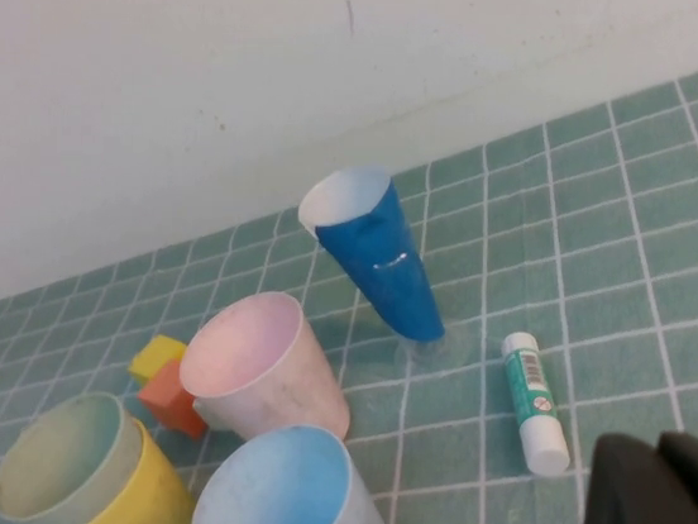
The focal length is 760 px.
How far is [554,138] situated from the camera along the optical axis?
1.971 feet

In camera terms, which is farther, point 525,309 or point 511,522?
point 525,309

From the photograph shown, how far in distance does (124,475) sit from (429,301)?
0.634 ft

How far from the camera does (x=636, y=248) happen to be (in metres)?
0.471

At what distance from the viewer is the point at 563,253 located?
0.496m

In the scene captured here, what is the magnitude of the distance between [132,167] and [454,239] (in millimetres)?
340

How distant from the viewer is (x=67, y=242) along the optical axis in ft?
2.655

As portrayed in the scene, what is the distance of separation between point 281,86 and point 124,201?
8.57 inches

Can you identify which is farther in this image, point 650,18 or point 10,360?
point 10,360

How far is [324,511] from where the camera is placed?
1.204 ft

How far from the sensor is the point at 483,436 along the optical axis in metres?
0.412

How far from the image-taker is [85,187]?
2.484 feet

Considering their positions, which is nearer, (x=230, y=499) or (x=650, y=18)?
(x=230, y=499)

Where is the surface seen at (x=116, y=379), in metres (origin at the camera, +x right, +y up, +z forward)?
(-0.192, -0.097, 0.631)

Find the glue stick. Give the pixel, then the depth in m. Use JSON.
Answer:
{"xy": [532, 399], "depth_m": 0.392}

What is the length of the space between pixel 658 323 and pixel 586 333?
0.124ft

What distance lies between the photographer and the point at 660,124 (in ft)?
1.819

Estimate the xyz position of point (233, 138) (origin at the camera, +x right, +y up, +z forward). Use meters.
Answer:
(-0.105, 0.112, 0.692)
